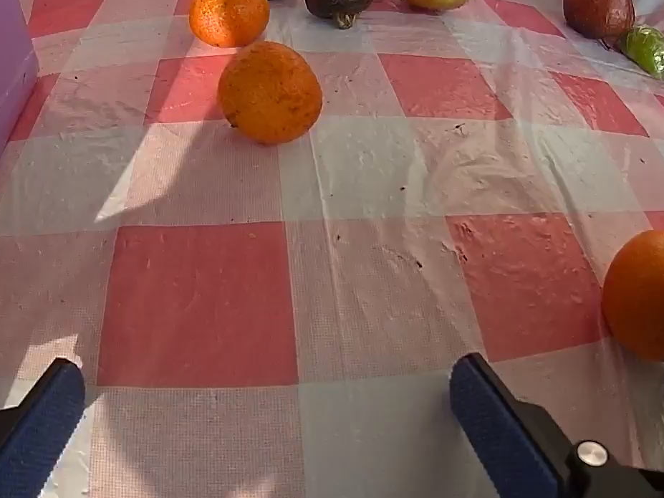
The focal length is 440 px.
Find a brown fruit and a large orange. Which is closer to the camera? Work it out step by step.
Brown fruit: at (598, 3), depth ≈ 22.7 cm
Large orange: at (268, 90), depth ≈ 14.2 cm
Compare the depths: 14.2 < 22.7
Answer: large orange
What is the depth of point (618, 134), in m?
0.184
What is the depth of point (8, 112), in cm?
16.8
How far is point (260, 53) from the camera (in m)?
0.145
